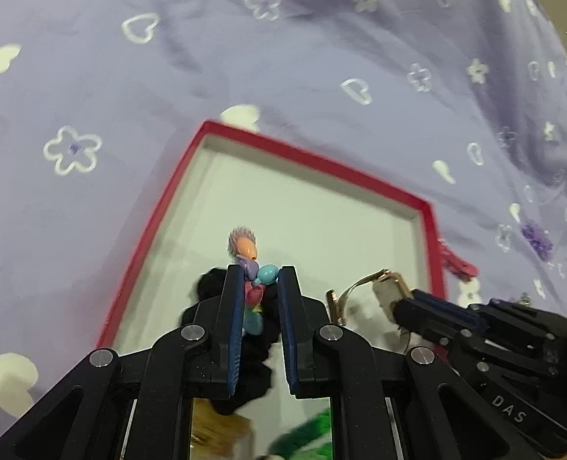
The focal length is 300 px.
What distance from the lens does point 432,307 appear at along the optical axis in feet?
0.52

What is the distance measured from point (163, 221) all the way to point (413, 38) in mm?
409

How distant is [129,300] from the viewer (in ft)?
0.49

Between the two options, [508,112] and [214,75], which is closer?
[214,75]

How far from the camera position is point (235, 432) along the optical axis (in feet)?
0.41

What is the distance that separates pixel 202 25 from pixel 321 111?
148mm

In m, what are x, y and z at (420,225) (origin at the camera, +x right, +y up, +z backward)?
(0.127, 0.001, -0.259)

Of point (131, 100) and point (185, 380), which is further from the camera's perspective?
point (131, 100)

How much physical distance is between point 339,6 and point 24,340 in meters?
0.43

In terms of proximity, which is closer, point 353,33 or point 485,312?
point 485,312

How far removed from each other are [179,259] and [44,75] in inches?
7.63

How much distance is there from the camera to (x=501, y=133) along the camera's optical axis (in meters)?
0.44

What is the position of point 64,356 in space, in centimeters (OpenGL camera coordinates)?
(-11.0, -7.0, -11.6)

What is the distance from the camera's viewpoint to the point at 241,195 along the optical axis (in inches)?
8.60

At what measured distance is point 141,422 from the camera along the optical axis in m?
0.05

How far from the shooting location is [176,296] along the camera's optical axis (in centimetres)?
16.7

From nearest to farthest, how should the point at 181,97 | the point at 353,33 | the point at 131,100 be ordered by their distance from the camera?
the point at 131,100 < the point at 181,97 < the point at 353,33

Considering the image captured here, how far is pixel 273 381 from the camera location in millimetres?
163

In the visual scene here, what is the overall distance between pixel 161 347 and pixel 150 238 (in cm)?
10.1

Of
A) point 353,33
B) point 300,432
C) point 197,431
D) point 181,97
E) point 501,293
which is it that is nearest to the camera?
point 197,431

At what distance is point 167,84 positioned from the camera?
0.719 feet

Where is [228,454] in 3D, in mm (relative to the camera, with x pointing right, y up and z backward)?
(-26, -125, -131)

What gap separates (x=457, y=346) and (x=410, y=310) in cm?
3.9
